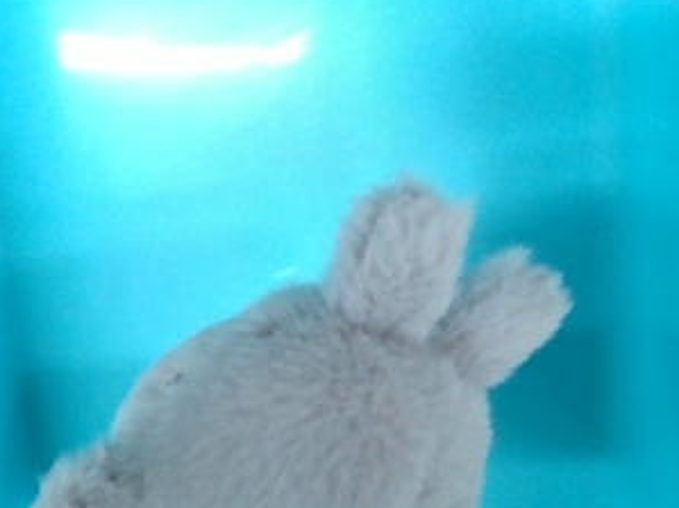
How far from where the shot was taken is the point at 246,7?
293 mm

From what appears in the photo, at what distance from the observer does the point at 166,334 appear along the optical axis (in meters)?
0.322

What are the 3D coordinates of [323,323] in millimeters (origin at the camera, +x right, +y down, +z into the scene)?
(-3, 11, 142)

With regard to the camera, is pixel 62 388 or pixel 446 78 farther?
pixel 62 388

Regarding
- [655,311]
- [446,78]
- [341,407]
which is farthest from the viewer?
[446,78]

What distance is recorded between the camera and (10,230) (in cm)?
31.8

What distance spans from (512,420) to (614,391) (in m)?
0.037

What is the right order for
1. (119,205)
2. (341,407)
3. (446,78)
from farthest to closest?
(119,205) > (446,78) > (341,407)

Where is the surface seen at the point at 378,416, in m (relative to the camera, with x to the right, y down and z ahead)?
(0.006, 0.024, 0.130)

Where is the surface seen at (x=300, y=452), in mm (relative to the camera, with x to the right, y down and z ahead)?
(-6, 29, 126)

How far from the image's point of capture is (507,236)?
30.2 centimetres

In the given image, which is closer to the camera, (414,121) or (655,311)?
(655,311)

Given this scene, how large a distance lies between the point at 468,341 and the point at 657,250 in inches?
5.20

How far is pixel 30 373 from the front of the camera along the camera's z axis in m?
0.329

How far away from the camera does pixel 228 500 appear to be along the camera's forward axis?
12.5 cm

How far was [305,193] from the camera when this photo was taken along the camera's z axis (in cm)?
30.5

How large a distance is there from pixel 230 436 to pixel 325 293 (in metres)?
0.031

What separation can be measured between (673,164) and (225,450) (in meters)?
0.166

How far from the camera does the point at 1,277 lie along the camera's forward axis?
1.052 ft

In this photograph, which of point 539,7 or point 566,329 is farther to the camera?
point 566,329

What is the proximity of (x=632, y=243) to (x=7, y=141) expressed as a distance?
216 millimetres

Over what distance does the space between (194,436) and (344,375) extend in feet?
0.080

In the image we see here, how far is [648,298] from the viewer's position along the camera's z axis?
0.272 metres
